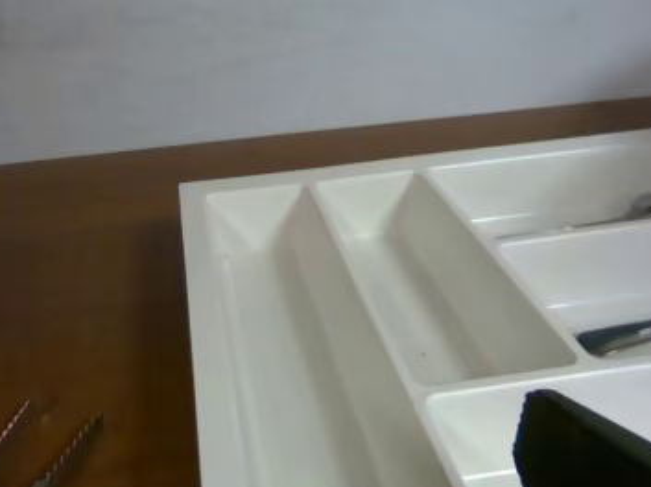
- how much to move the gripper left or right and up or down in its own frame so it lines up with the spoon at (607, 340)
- Move 0.210 metres to the right and 0.141 metres down.
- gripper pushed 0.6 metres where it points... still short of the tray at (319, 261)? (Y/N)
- N
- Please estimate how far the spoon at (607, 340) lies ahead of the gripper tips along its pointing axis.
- Around 0.202 metres forward.
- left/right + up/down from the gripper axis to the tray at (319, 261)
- The alignment correction needed for the tray at (319, 261) in gripper coordinates is 0.053 metres to the right and 0.128 metres down.
